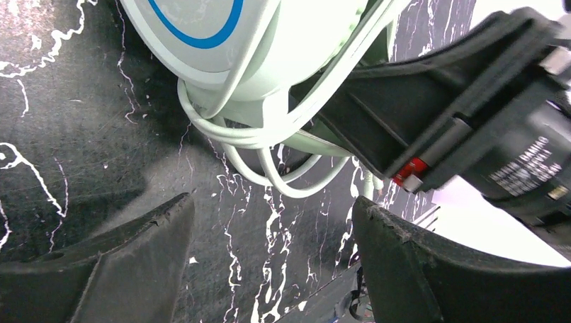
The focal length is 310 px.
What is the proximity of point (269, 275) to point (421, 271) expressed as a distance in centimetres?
19.6

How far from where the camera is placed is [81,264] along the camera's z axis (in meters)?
0.065

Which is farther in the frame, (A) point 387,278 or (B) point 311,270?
(B) point 311,270

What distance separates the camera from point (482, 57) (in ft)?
0.463

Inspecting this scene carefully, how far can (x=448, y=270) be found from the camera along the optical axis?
0.222ft

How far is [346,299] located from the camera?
40.7 centimetres

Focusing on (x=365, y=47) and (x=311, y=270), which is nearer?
(x=365, y=47)

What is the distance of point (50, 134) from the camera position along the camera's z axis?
4.67 inches

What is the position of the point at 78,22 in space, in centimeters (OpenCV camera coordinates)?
(-8.2, -5.5, 11.8)

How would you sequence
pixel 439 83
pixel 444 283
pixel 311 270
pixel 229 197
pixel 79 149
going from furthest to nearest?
pixel 311 270 > pixel 229 197 > pixel 439 83 > pixel 79 149 > pixel 444 283

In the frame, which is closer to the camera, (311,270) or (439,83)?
(439,83)

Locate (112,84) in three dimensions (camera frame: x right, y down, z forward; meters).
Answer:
(-0.076, -0.034, 0.133)

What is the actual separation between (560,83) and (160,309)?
180mm

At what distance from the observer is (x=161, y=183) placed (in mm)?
161

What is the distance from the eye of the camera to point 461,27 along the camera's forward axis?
1.767 ft

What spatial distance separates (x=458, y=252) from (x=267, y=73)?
0.248ft

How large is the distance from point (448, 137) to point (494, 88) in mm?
28

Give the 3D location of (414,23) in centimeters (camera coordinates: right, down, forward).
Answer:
(15.8, -16.8, 37.8)

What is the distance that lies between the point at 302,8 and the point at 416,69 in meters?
0.088

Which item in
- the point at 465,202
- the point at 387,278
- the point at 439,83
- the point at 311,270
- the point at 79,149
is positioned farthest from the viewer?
the point at 465,202

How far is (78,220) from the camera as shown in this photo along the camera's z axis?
0.133 metres

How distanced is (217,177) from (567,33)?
0.599 ft

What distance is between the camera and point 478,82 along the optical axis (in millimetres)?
140
